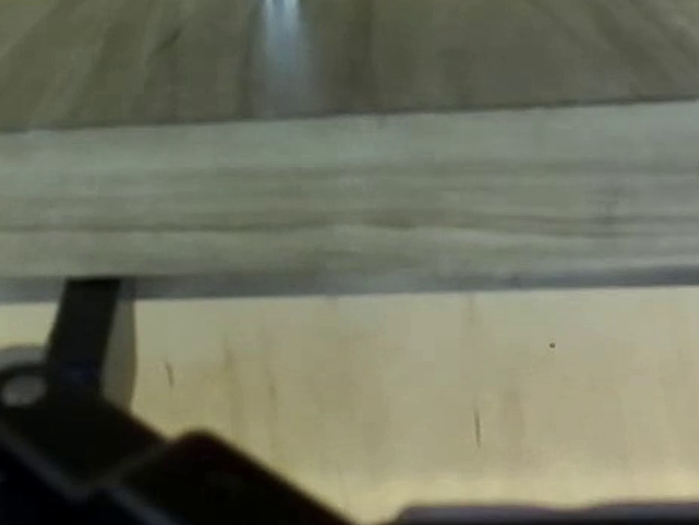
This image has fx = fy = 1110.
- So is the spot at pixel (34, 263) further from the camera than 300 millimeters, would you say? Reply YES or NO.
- NO
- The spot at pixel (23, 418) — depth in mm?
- 109 millimeters
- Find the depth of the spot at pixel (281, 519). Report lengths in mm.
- 91 millimeters
